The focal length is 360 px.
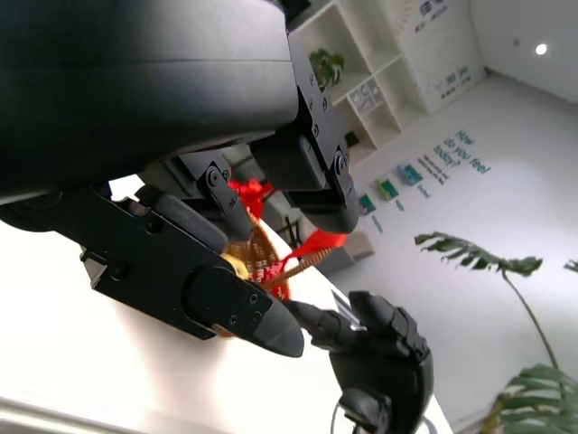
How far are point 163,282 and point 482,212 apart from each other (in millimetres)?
3206

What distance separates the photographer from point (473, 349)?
2317 mm

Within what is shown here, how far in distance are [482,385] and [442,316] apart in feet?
1.664

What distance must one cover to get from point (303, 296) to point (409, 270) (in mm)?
2407

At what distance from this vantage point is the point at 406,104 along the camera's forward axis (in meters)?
3.955

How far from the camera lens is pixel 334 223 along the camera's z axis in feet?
0.553

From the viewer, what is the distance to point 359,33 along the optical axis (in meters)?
3.526

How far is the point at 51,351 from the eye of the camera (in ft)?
0.804

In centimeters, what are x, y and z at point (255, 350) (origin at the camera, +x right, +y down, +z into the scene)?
(-5.2, 17.8, 47.7)

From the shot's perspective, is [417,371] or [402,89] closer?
[417,371]

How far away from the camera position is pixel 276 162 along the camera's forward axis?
0.140m

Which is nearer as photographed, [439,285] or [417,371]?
[417,371]

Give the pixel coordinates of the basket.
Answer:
(260, 264)

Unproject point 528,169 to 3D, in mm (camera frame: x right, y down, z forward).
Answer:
(1913, -388, 2892)

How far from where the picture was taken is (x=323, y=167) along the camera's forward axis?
141 mm

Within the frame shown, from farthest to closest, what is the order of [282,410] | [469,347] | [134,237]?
[469,347] → [282,410] → [134,237]

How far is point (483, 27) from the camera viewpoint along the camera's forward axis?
339.7 cm

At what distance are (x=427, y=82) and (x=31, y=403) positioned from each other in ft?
13.458
